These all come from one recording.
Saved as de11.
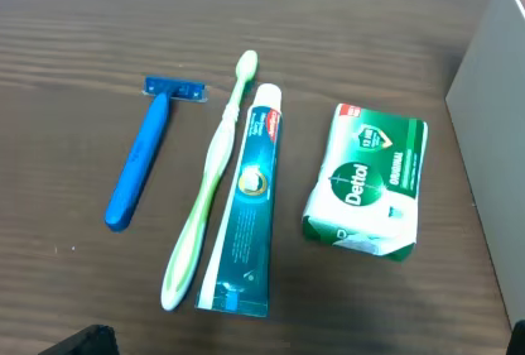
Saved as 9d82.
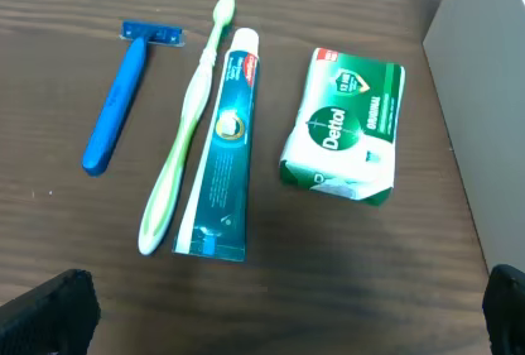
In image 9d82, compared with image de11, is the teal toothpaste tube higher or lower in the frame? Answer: Higher
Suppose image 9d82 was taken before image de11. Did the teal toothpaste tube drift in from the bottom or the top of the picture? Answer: The top
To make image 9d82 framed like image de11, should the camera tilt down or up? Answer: Up
